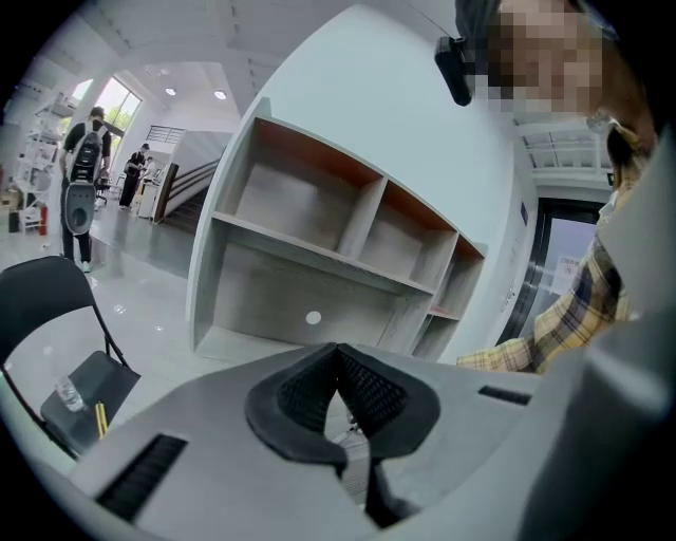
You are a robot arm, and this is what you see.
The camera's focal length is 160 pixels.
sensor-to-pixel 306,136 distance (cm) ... 26.6
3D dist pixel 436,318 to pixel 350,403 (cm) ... 76.1
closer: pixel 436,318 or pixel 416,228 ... pixel 416,228
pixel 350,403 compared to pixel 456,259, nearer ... pixel 350,403
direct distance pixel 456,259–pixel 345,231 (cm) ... 58.1
